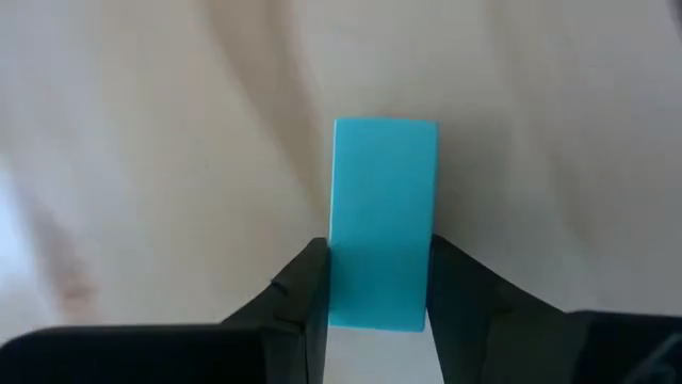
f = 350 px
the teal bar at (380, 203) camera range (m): 0.092
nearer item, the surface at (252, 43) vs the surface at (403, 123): surface at (403, 123)
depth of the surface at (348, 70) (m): 0.109
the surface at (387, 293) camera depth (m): 0.092
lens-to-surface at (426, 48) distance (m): 0.106
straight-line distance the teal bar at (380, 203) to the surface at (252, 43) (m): 0.068
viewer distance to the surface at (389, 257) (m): 0.092
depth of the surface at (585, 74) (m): 0.102
